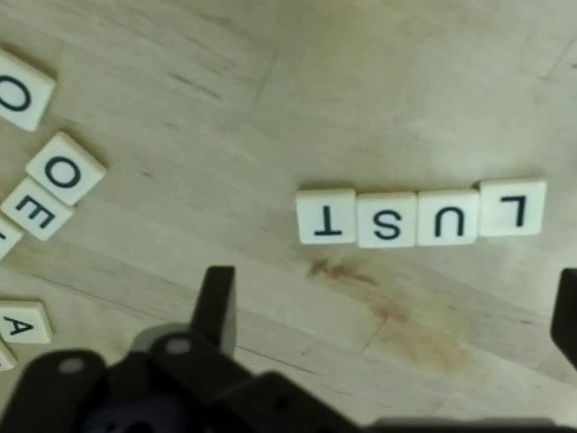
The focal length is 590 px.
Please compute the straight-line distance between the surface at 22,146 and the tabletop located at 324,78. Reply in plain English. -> My estimate is 98 mm.
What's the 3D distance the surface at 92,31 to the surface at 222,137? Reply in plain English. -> Estimated: 46 mm.
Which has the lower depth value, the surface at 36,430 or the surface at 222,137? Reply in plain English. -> The surface at 36,430 is nearer the lens.
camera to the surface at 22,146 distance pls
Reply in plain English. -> Roughly 187 mm from the viewpoint.
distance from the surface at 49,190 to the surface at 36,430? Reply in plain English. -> About 115 mm.
